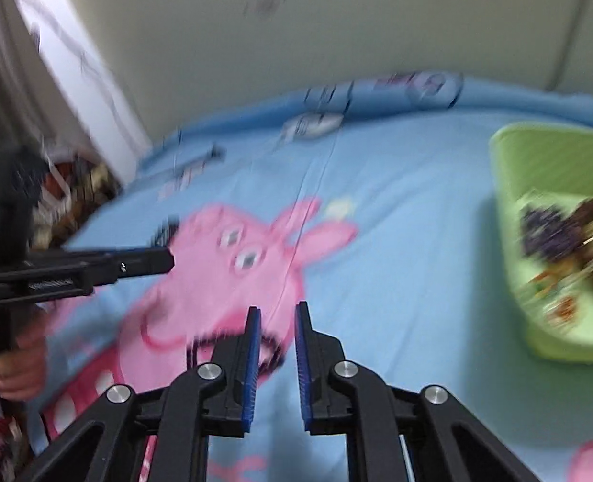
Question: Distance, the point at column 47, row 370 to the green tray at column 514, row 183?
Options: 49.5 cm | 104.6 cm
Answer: 49.5 cm

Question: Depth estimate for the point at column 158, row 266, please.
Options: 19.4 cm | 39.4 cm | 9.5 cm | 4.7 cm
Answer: 19.4 cm

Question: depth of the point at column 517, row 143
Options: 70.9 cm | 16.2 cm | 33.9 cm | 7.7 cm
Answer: 16.2 cm

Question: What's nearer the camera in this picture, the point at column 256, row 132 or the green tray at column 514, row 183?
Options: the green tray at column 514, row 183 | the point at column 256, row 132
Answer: the green tray at column 514, row 183

